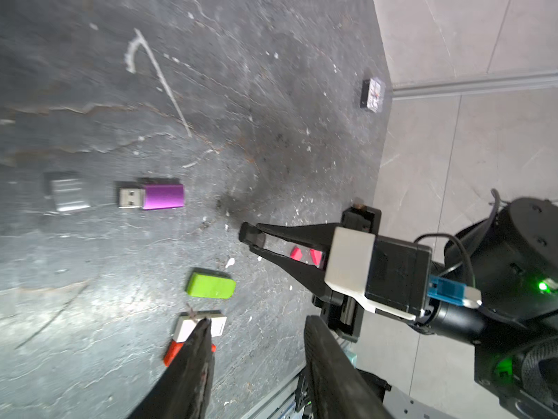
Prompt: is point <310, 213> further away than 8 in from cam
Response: yes

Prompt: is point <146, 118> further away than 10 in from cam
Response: no

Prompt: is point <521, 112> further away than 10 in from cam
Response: yes

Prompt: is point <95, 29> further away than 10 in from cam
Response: no

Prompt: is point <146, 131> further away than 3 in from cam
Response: yes

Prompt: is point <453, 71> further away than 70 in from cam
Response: no

